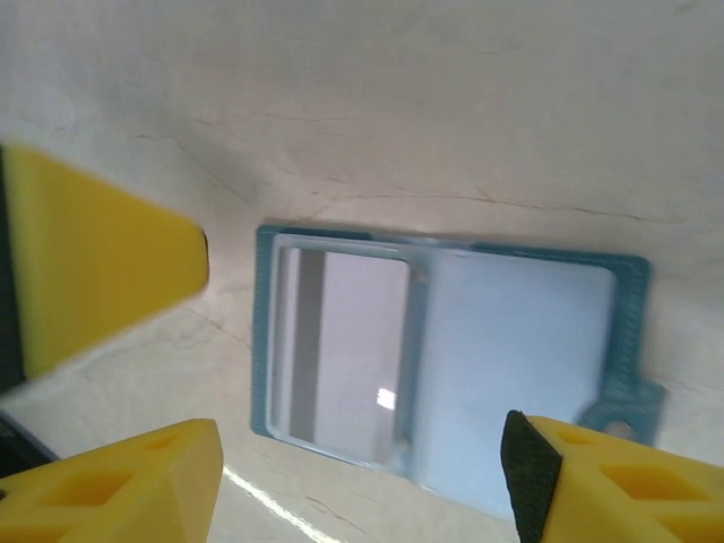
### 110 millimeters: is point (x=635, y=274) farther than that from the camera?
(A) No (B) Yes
(B) Yes

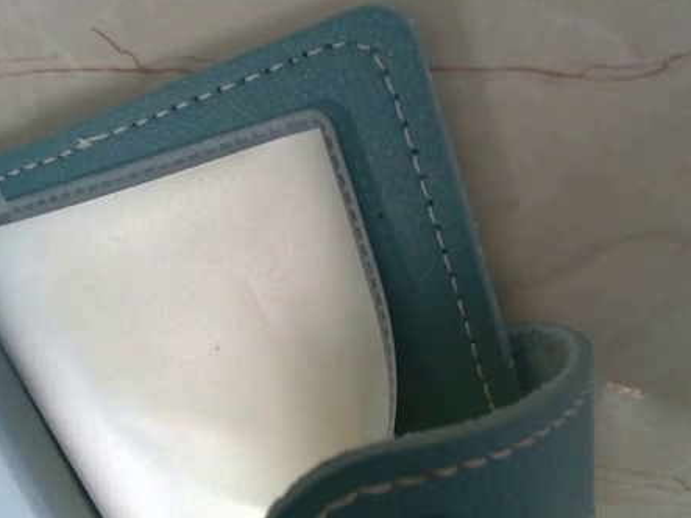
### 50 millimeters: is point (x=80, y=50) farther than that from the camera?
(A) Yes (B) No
(A) Yes

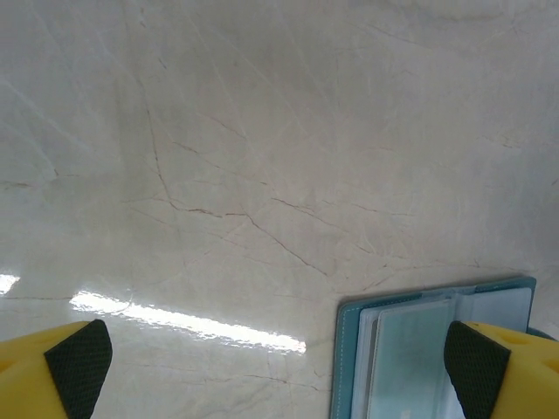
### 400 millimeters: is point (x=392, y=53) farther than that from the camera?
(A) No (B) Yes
(A) No

